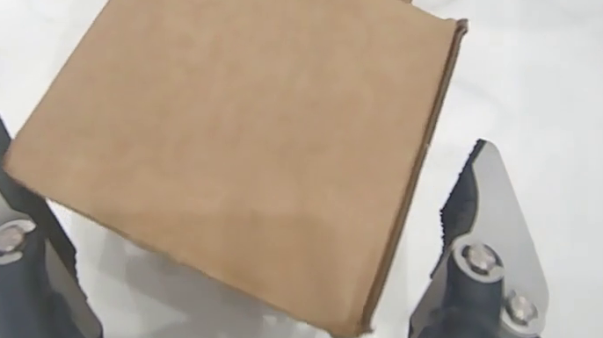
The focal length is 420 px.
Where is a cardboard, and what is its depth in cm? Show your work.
Position in the image: (241, 114)
Opposite edges: (71, 55), (413, 185)
Size in pixels = sqrt((413 - 71)**2 + (185 - 55)**2) = 366 px
Real size ~ 8.8 cm
Distance = focal length * real size / size in pixels = 420 * 8.8 / 366 = 10.1 cm
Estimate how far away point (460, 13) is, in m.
0.239
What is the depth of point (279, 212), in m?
0.090
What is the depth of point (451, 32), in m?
0.112
